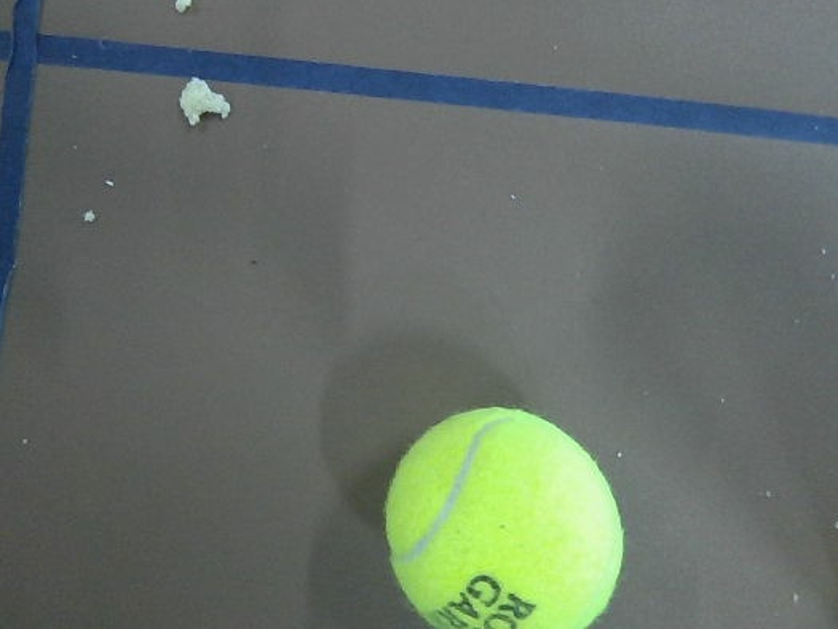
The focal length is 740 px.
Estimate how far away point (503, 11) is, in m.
0.251
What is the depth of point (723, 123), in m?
0.254
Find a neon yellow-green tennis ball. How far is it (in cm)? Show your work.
Location: (505, 532)
Edges: (387, 518), (618, 518)
Apparent size = 618 - 387 = 231 px
True size: about 6.3 cm
Distance = focal length * true size / apparent size = 740 * 6.3 / 231 = 20.2 cm
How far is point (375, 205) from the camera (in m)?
0.249
